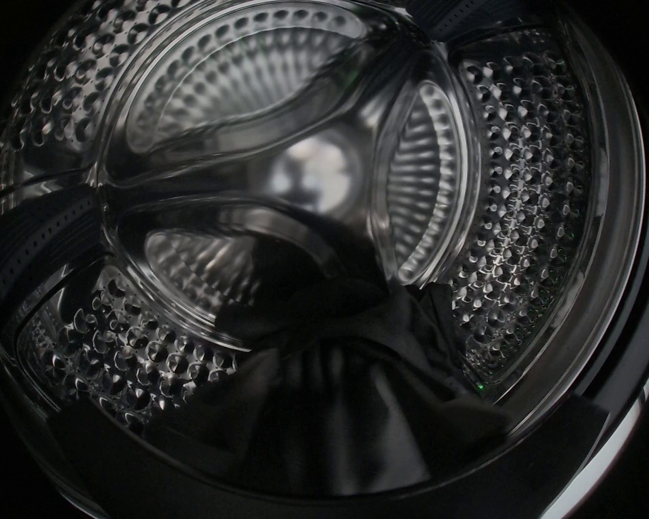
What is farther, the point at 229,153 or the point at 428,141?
the point at 428,141

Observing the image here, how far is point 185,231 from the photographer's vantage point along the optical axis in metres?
0.159

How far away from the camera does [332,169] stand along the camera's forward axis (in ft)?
0.488

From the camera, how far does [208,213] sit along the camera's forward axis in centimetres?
15.1

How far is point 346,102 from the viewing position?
0.122 meters

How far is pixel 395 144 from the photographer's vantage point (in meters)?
0.151

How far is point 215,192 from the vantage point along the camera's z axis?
141 millimetres

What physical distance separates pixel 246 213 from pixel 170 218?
9.0 centimetres

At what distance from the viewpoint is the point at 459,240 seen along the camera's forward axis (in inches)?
9.59

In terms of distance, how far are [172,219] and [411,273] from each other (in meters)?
0.321

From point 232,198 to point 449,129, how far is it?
0.297m

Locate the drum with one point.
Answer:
[528, 168]

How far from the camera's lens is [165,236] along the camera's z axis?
0.157 m

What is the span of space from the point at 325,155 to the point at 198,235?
153 mm

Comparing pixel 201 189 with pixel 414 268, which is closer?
pixel 201 189

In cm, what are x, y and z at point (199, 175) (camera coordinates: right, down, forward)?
(-11.5, -7.7, 13.1)

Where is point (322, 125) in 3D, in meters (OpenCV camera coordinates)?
(-0.001, -0.113, 0.126)
